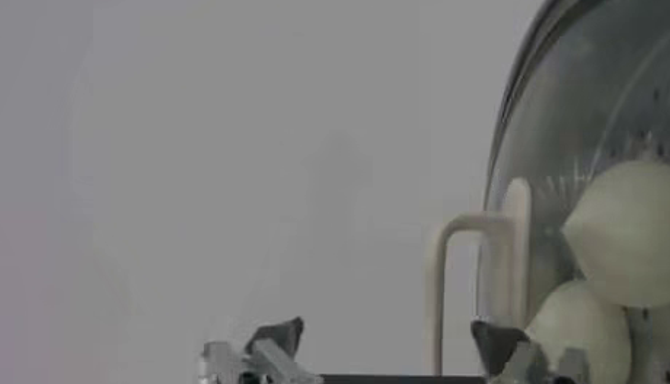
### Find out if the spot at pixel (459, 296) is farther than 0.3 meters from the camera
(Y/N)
Y

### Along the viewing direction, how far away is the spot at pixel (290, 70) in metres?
approximately 0.543 meters

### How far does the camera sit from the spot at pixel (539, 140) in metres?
approximately 0.291 meters

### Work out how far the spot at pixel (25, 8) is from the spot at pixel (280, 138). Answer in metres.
approximately 0.315 meters

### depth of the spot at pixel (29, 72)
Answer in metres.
approximately 0.560 meters

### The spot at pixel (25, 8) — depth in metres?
approximately 0.563 meters

